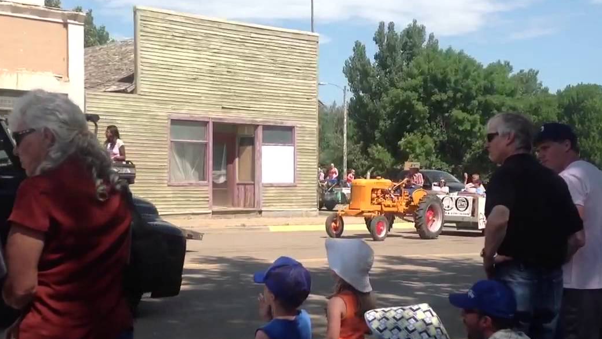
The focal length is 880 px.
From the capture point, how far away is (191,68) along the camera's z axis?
84.4 ft

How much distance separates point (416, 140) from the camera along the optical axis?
53.8 metres

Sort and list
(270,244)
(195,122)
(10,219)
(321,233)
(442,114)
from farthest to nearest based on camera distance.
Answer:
(442,114) → (195,122) → (321,233) → (270,244) → (10,219)

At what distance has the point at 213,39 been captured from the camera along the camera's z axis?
2623 cm

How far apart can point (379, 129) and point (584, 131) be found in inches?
1066

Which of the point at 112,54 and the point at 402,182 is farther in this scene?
the point at 112,54

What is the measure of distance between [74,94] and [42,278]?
1986 centimetres

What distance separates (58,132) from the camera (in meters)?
3.12

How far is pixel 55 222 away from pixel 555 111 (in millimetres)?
68780

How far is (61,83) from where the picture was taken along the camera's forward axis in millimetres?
22008

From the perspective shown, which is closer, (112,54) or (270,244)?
(270,244)

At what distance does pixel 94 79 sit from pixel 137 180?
428cm

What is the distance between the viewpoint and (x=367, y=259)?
445 centimetres

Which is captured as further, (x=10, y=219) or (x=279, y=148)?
(x=279, y=148)

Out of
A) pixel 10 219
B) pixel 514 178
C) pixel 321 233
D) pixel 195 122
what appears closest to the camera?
pixel 10 219

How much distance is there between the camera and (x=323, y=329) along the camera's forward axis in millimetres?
8588

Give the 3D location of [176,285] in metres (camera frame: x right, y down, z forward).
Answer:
(-1.28, 1.19, 9.00)

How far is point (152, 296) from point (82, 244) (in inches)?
241

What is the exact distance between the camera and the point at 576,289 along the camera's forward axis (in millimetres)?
5120

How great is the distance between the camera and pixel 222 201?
27.6 metres

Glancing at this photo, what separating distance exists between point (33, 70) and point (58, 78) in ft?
2.36

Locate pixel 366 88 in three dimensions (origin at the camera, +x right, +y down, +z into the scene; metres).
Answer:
(4.74, -5.87, 64.16)

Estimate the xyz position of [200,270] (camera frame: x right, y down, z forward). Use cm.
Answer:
(-148, 148, 1295)
